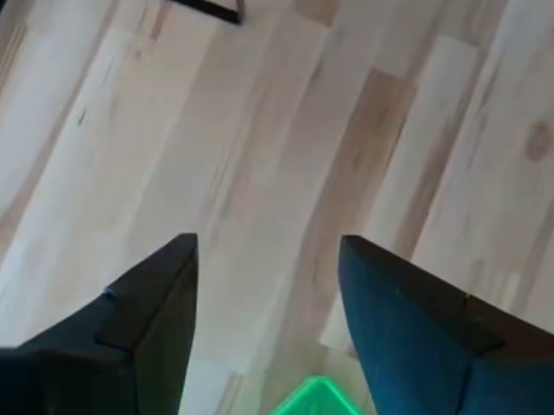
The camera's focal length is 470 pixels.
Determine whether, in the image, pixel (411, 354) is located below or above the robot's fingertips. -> below
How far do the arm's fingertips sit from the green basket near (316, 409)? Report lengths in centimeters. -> 32 centimeters
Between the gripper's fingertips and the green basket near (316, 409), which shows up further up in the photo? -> the gripper's fingertips
